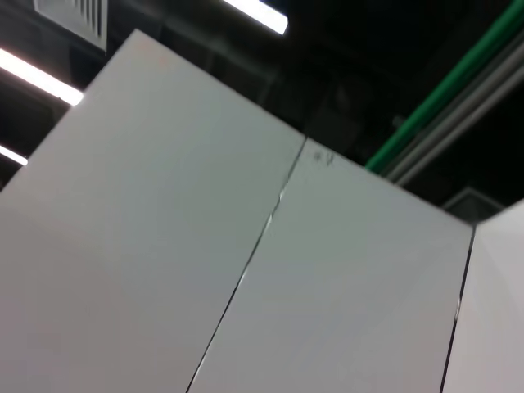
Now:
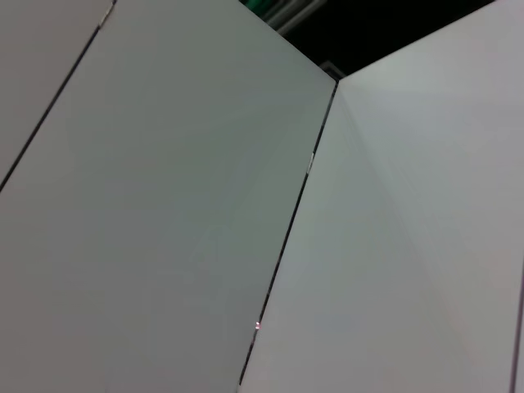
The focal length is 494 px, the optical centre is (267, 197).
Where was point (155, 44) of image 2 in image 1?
[313, 221]
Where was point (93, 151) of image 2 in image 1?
[272, 312]
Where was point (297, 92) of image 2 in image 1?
[436, 242]
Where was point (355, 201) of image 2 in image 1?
[506, 345]
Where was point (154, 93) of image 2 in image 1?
[314, 259]
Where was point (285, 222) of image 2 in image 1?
[440, 366]
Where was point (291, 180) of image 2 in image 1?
[441, 325]
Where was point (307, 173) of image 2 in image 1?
[456, 319]
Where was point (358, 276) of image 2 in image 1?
out of view
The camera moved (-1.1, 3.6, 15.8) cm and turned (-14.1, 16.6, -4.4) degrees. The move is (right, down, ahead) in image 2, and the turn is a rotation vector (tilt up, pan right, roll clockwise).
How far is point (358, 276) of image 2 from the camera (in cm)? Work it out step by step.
In image 1: out of view, so can't triangulate
Estimated depth ≈ 63.5 cm
